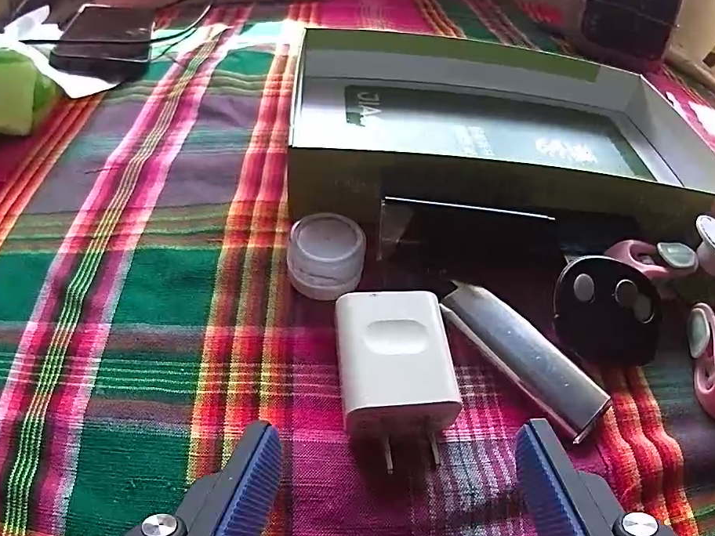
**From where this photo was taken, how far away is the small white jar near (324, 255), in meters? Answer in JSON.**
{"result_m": 0.160}

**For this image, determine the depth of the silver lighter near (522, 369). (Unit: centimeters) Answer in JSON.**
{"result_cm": 15.2}

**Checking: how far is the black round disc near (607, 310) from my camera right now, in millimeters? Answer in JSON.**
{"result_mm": 166}

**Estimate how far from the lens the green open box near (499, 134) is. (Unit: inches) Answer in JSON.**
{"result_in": 10.3}

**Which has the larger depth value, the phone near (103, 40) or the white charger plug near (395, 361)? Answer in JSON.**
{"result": "phone"}

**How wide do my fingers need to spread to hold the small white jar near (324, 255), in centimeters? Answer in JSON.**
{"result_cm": 2.7}

